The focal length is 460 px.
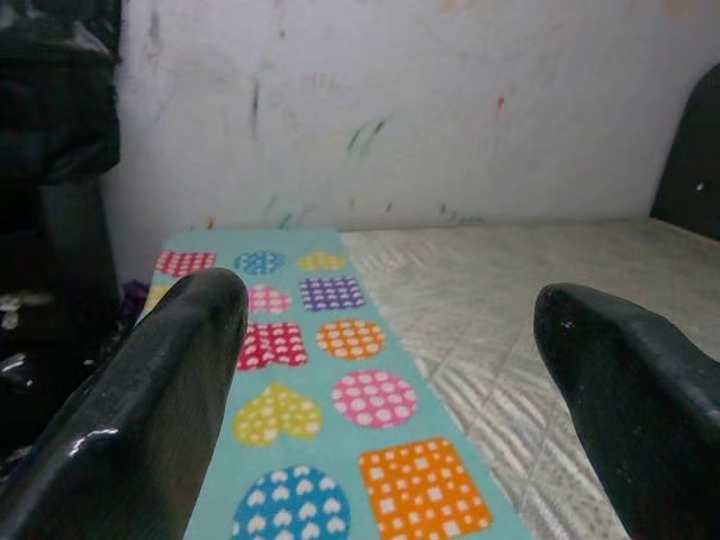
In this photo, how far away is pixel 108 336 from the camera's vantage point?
2.924 ft

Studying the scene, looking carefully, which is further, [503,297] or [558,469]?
[503,297]

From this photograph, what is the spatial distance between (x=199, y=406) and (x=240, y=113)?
1.23 metres

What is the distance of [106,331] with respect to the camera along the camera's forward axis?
906mm

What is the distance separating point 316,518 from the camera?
52.4 centimetres

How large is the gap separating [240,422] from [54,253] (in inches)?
20.62

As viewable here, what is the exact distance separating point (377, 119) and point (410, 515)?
105.0 centimetres

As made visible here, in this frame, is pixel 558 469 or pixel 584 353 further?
pixel 558 469

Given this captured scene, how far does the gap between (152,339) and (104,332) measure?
0.97 metres

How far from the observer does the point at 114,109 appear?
35.61 inches

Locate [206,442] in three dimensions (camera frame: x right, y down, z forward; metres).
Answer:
(-0.027, 0.030, 0.079)

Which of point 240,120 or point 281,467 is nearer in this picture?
point 281,467

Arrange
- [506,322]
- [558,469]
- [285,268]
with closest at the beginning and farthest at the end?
[558,469]
[506,322]
[285,268]

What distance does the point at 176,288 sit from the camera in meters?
0.09

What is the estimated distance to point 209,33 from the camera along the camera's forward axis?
1.10 metres

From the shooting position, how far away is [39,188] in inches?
32.25

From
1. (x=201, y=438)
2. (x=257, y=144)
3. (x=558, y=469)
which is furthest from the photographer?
(x=257, y=144)

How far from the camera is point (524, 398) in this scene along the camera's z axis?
28.88 inches

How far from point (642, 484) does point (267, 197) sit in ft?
4.24

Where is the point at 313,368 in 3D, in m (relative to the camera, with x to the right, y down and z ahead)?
(-0.087, 0.164, 0.769)

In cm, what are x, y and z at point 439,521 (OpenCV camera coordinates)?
(8.5, 28.9, 52.8)

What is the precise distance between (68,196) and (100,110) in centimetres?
19.2

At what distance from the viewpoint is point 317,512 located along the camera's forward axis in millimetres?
530
